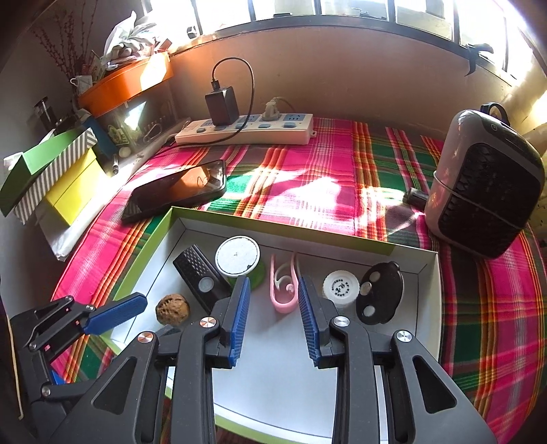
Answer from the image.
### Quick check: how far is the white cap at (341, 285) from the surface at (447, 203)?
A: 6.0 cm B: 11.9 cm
B

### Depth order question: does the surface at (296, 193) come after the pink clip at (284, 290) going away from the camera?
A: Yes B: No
A

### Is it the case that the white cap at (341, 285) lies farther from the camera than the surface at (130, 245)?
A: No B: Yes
A

